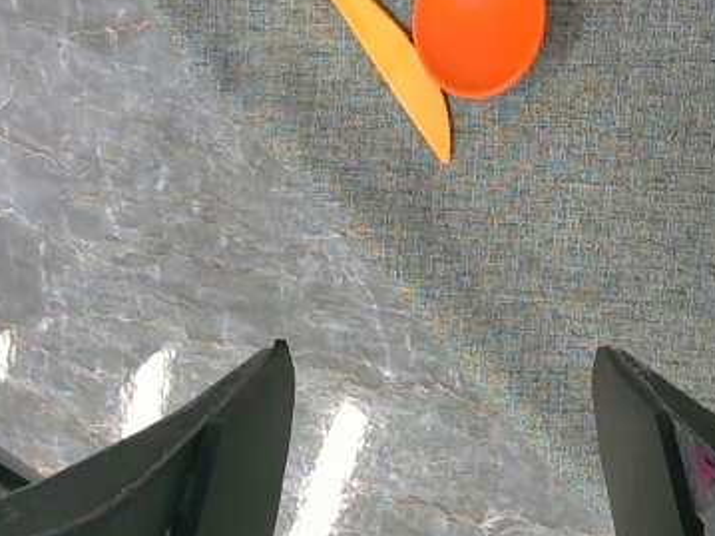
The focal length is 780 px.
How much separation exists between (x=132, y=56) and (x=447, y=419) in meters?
0.17

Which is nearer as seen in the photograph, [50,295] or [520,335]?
[520,335]

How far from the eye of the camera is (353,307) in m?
0.28

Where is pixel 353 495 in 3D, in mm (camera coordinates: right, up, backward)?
(-1, -87, -304)

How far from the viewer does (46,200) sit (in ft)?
1.09

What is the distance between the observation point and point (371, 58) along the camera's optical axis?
0.24m

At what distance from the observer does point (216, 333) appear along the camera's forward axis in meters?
0.31

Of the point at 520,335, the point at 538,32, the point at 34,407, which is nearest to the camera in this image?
the point at 538,32

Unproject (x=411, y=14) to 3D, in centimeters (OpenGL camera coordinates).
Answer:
(1.6, 7.5, -23.1)

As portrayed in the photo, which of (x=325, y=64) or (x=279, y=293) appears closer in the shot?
(x=325, y=64)

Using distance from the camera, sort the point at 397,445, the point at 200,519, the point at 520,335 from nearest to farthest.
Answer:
the point at 200,519 < the point at 520,335 < the point at 397,445

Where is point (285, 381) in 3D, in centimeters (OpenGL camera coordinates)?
(-1.3, -2.1, -14.8)

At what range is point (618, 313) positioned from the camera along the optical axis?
0.751 ft

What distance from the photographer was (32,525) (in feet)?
0.25

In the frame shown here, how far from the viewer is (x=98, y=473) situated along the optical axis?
9.3 centimetres

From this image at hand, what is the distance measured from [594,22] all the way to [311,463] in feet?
0.64

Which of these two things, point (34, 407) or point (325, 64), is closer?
point (325, 64)

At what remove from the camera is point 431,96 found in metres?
0.23

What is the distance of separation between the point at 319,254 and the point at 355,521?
10.9 cm

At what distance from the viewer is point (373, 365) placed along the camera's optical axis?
28.0 centimetres

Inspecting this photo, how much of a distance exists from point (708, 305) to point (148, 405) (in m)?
0.23

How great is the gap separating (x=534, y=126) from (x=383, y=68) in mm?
50

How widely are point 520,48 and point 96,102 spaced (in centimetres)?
17.2
